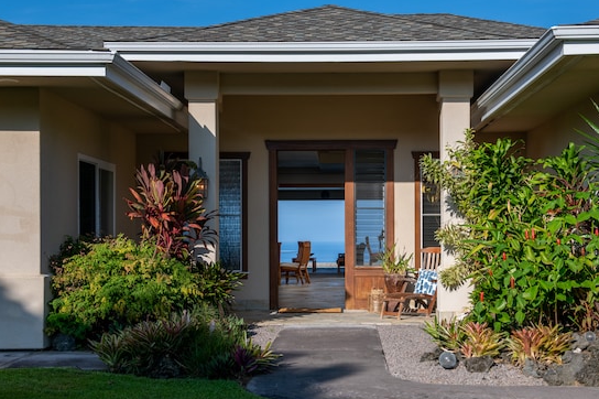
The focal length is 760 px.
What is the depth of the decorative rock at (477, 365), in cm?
693.8
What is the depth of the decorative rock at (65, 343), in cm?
825.0
